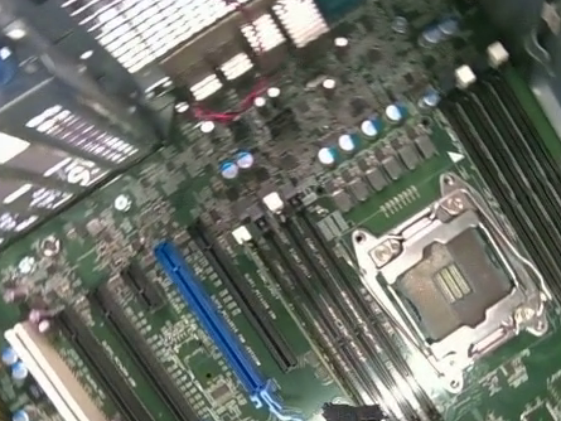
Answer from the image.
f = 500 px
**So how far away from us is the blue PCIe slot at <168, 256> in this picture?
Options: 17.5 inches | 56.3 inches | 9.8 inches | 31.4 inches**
9.8 inches

